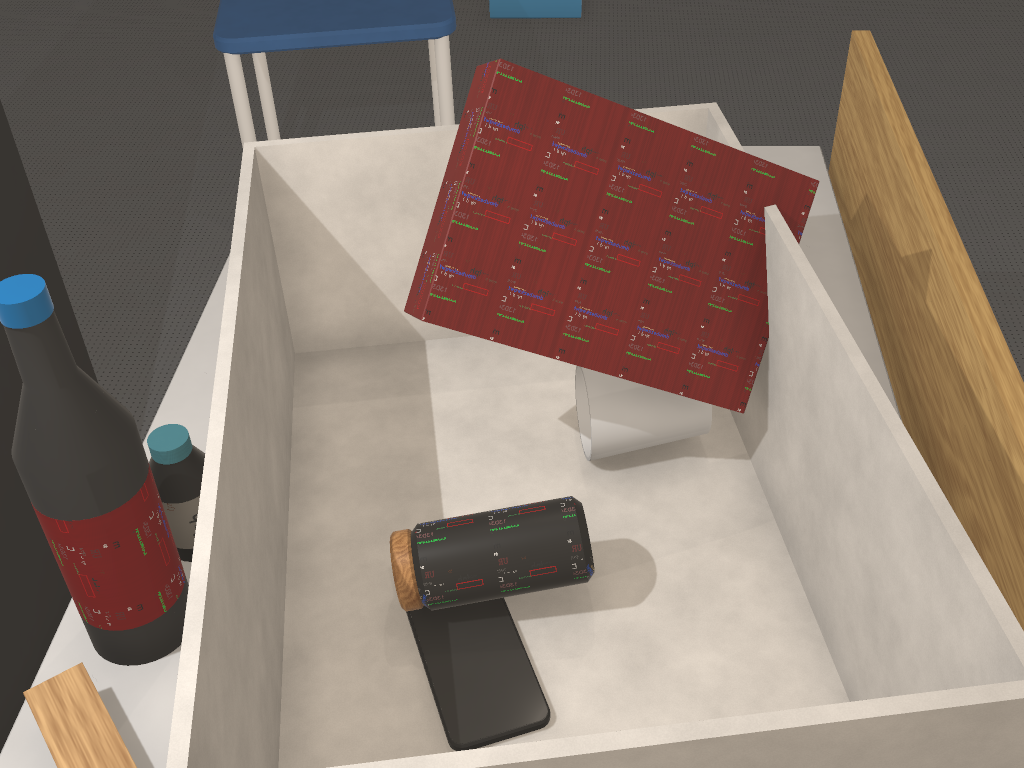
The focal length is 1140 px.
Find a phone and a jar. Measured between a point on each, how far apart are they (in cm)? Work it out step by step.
Phone: at (478, 673), depth ≈ 78.1 cm
Jar: at (492, 555), depth ≈ 78.4 cm
Offset across the image ≈ 8.1 cm
Depth offset = 78.4 − 78.1 = 0.3 cm
Distance = √(offset across the image² + depth offset²) = √(8.1² + 0.3²) = 8.1 cm
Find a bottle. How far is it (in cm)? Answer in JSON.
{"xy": [92, 489], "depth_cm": 70.2}
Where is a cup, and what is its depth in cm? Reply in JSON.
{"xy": [632, 415], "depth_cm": 90.3}
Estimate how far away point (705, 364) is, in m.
0.85
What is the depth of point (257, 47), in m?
2.03
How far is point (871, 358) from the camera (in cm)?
104.9
